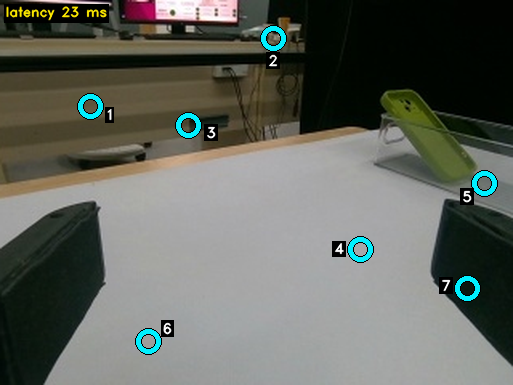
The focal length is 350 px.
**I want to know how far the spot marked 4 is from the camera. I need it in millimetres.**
316mm

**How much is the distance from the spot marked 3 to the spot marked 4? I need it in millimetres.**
1397mm

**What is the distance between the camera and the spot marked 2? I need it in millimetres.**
1854mm

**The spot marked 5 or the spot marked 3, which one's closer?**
the spot marked 5

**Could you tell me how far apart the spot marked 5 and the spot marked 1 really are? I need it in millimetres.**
1332mm

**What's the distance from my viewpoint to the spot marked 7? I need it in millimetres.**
87mm

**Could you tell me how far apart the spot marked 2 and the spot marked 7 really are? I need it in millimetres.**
1959mm

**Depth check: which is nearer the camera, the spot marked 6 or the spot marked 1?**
the spot marked 6

